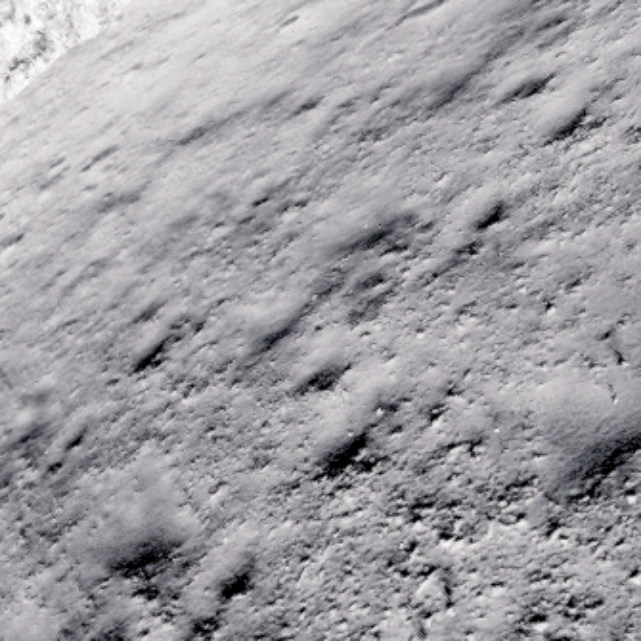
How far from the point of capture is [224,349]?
750 centimetres

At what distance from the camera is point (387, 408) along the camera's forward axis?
523 cm

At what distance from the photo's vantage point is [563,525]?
11.7 ft

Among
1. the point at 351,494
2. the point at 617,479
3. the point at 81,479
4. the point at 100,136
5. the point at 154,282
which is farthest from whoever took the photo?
the point at 100,136

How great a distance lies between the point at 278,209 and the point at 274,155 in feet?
4.81

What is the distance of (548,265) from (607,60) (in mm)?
2917

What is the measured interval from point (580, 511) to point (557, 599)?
1.90 feet

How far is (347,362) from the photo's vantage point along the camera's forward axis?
19.6ft

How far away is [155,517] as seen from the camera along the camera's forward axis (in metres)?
6.22

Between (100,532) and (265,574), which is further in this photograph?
(100,532)

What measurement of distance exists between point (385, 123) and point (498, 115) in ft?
6.24

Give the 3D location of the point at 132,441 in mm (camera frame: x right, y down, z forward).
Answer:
(-2110, 1445, 7475)

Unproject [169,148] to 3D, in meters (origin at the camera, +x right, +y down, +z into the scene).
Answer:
(-2.77, -3.22, 13.17)

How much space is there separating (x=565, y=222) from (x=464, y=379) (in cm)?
182

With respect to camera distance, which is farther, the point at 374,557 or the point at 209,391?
the point at 209,391

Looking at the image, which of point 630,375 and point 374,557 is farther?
point 374,557

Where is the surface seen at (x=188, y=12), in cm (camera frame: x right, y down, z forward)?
(-297, -729, 1680)

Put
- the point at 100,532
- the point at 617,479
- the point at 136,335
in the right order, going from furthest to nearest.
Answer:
the point at 136,335, the point at 100,532, the point at 617,479

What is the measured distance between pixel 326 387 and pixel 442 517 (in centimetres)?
206

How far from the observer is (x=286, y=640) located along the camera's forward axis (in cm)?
433

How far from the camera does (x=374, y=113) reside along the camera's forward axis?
8993mm

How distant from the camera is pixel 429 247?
20.9ft

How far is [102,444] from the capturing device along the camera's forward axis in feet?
25.8
